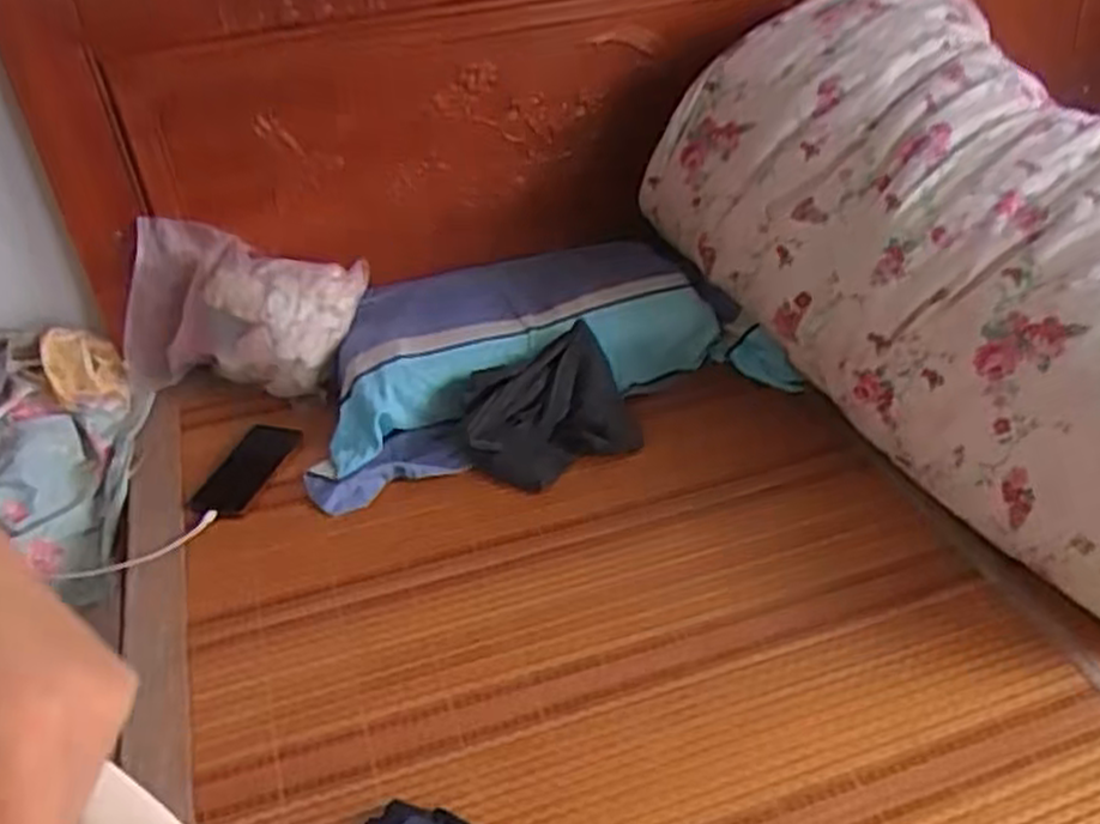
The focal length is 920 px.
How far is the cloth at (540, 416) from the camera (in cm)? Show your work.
Edge pixels: (466, 455), (615, 382)
Real size ≈ 21.6 cm
Apparent size = sqrt((615 - 466)^2 + (455 - 382)^2) = 166 px
Depth = focal length * real size / apparent size = 920 * 21.6 / 166 = 119.7 cm
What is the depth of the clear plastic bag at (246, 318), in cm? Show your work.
Edge pixels: (127, 301), (360, 301)
Real size ≈ 32.9 cm
Apparent size = 360 - 127 = 233 px
Depth = focal length * real size / apparent size = 920 * 32.9 / 233 = 129.9 cm
